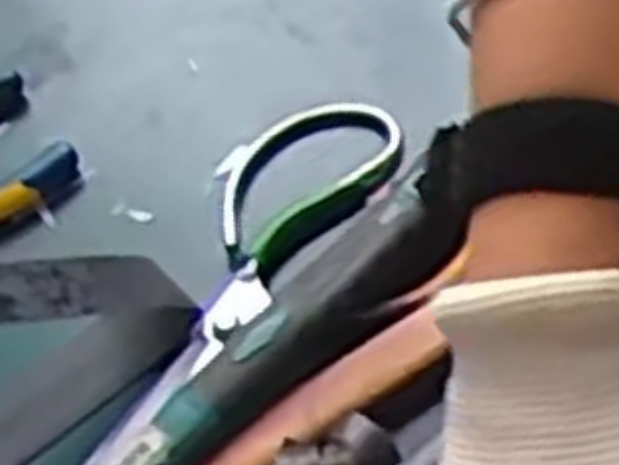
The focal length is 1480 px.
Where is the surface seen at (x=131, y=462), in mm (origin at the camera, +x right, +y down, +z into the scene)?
(-60, 77, 504)

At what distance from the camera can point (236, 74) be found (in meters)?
0.646

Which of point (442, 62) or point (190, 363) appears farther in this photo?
point (442, 62)

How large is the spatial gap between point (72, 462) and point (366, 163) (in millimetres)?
167

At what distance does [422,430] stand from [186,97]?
20.3 cm

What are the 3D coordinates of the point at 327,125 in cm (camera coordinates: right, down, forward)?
(0.7, -4.4, 61.4)

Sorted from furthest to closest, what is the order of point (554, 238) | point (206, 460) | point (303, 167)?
1. point (303, 167)
2. point (206, 460)
3. point (554, 238)

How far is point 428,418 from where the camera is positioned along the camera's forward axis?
516mm

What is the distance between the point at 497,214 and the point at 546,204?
13mm

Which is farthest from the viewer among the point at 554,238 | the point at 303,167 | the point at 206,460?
the point at 303,167

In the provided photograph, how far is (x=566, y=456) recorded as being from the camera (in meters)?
0.286

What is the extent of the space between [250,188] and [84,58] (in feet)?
0.364

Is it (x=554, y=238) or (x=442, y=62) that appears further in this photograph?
(x=442, y=62)

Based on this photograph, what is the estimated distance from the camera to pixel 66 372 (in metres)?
0.546

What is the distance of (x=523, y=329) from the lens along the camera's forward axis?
0.292m

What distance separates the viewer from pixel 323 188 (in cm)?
59.1

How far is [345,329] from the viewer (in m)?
0.545

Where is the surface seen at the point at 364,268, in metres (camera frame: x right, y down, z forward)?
(0.020, 0.013, 0.546)

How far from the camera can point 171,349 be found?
552 mm

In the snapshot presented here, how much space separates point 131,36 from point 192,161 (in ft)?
0.259

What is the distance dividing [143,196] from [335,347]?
0.376 ft

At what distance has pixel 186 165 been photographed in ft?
2.023

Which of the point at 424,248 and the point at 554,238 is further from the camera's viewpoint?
the point at 424,248
